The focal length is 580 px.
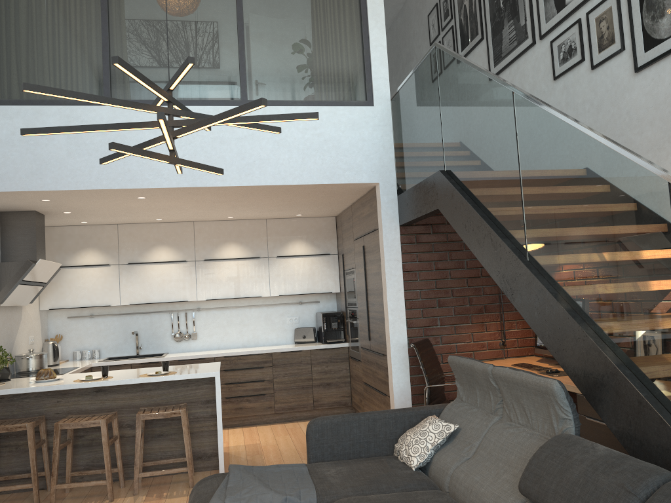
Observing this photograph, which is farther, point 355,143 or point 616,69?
point 355,143

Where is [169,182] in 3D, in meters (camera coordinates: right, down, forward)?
(-1.39, -0.58, 4.86)

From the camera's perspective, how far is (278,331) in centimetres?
730

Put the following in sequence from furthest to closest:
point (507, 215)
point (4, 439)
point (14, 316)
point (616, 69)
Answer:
1. point (14, 316)
2. point (4, 439)
3. point (616, 69)
4. point (507, 215)

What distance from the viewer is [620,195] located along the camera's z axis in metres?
2.37

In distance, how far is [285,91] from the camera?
516 cm

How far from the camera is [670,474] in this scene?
1.93 m

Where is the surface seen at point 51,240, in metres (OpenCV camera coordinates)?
(-3.22, -0.12, 6.60)

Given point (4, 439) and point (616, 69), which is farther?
point (4, 439)

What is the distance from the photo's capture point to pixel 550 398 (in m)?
2.63

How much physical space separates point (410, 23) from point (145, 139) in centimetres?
489

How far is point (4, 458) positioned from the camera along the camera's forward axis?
465 centimetres

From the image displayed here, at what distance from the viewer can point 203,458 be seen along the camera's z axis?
16.2ft

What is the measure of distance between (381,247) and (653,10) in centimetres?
268

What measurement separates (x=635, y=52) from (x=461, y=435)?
2.74m

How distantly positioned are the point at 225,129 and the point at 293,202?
1.27 metres

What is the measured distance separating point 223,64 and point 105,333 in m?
3.65

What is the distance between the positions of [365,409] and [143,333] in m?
2.86

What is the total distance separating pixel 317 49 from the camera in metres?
5.25

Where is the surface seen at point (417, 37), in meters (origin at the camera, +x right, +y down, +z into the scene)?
(1.12, -2.95, 8.01)

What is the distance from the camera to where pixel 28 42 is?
4.79 metres

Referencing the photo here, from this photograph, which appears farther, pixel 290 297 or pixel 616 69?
pixel 290 297

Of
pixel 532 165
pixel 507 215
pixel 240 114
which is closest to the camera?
pixel 240 114
